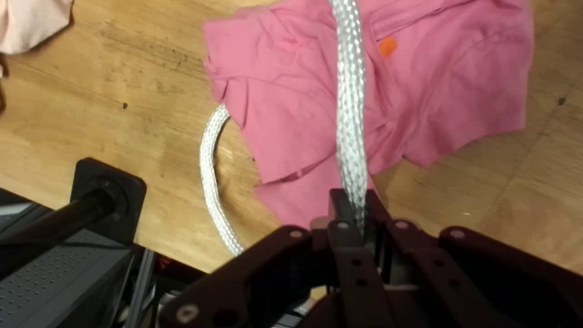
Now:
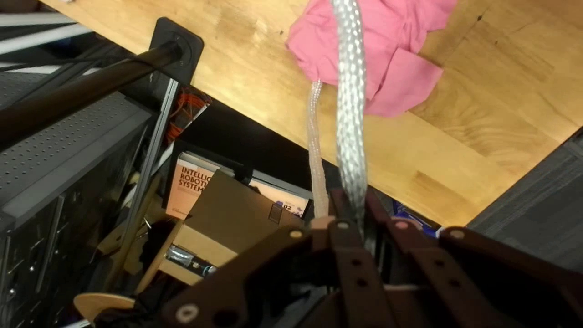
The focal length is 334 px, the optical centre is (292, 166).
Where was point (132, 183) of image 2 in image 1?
[121, 321]
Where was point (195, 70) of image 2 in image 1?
[138, 222]
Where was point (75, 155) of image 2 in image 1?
[34, 314]
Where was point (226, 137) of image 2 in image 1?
hidden
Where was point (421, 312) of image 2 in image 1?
on the gripper
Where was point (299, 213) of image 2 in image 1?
out of view
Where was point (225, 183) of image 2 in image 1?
out of view
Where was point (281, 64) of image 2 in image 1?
[260, 201]
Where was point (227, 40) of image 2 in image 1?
[177, 177]
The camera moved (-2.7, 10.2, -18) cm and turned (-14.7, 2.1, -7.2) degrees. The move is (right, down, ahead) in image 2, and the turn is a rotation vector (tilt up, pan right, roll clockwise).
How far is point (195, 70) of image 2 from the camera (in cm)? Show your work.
Same point in image 1: (138, 222)
Lens distortion: small
Without the rotation = (138, 222) rotated by (14.7, -2.1, 7.2) degrees = (123, 115)
Shift in x = 123 - 195 = -72 px
Pixels from centre = 123 - 292 = -169 px
Depth = (focal length · move right - pixels from centre · move ahead) / shift = (334 · (-2.7) - (-169) · (-18)) / (-72) = (-901.8 - 3042) / (-72) = -3943.8 / (-72) = 54.8 cm
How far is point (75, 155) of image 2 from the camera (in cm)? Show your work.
Same point in image 1: (34, 314)
Lens distortion: small
Without the rotation = (34, 314) rotated by (14.7, -2.1, 7.2) degrees = (21, 191)
Shift in x = 21 - 75 = -54 px
Pixels from centre = 21 - 292 = -271 px
Depth = (focal length · move right - pixels from centre · move ahead) / shift = (334 · (-2.7) - (-271) · (-18)) / (-54) = (-901.8 - 4878) / (-54) = -5779.8 / (-54) = 107.0 cm
